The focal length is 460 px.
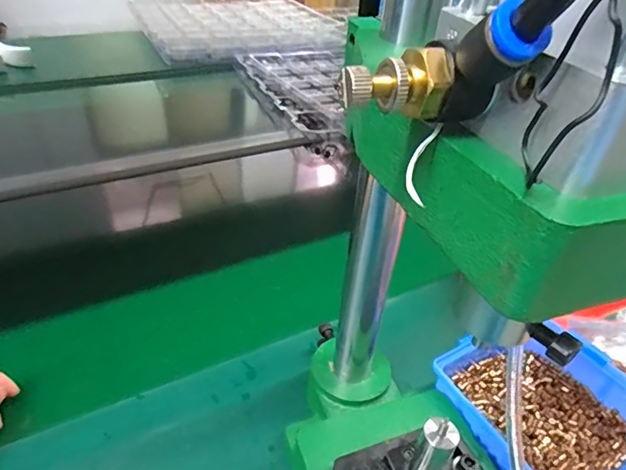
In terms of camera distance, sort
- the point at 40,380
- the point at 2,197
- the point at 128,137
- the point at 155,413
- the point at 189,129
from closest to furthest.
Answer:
1. the point at 155,413
2. the point at 40,380
3. the point at 2,197
4. the point at 128,137
5. the point at 189,129

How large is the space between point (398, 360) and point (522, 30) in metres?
0.376

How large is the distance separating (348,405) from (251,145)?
23.10 inches

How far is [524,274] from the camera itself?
0.117m

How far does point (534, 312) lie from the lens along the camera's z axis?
123mm

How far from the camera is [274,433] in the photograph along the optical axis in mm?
363

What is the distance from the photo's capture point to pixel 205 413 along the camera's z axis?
37.2cm

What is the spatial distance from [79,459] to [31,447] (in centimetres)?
4.0

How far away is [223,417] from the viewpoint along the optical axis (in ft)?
1.217

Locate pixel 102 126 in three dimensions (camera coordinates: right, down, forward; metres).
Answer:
(-0.510, -0.260, 1.121)

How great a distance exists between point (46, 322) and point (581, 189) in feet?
1.609

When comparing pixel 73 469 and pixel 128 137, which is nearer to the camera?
pixel 73 469

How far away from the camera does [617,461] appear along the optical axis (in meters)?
0.334

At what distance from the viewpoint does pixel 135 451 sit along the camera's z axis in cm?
34.5

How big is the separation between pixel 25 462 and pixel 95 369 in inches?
4.28

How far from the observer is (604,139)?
106mm

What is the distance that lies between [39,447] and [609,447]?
432mm

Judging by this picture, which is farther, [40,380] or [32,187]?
[32,187]

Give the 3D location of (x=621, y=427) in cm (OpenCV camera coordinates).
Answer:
(23.7, 14.9, 35.2)

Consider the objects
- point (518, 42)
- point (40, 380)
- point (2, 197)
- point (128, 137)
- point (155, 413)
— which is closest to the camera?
point (518, 42)

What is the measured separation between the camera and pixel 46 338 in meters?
0.445

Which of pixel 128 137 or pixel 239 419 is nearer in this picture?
pixel 239 419

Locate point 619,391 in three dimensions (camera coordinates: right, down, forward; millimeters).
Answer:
(239, 123, 359)
